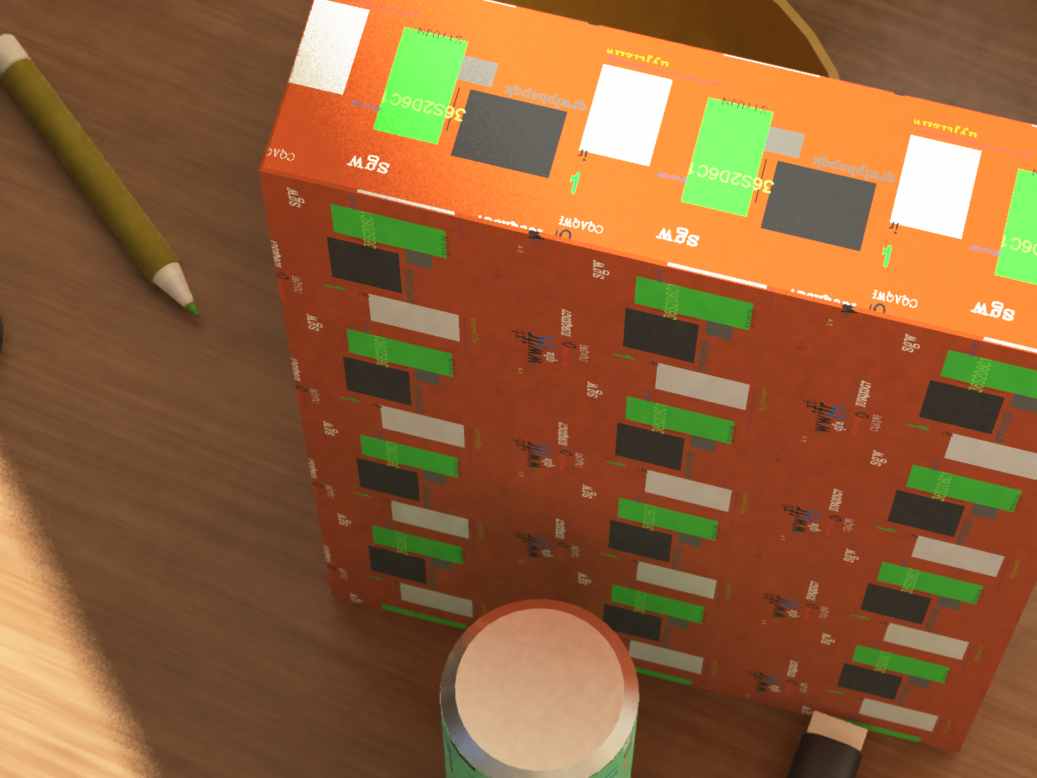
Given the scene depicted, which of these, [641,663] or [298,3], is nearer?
[641,663]

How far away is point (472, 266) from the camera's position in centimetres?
75.0

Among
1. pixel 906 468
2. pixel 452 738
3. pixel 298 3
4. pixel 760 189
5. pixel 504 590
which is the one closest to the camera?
pixel 760 189

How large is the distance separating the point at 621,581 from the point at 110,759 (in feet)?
0.583

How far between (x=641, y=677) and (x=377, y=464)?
152 millimetres

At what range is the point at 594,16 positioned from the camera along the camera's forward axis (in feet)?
3.487

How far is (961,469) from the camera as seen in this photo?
30.94 inches

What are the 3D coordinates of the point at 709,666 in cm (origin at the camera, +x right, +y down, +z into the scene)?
(5.7, 8.4, 97.7)

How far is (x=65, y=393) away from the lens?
1037 mm

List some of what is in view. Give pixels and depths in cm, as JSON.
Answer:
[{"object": "marker", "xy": [92, 172], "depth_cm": 105.4}]

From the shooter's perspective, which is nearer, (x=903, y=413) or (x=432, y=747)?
(x=903, y=413)

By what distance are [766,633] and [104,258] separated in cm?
26.4

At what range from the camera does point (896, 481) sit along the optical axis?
0.804 metres

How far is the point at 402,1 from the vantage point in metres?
0.747

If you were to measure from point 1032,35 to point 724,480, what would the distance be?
1.029 ft

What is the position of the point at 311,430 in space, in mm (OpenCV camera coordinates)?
(-56, 11, 879)

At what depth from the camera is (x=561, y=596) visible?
0.953 metres

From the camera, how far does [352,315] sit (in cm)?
79.6
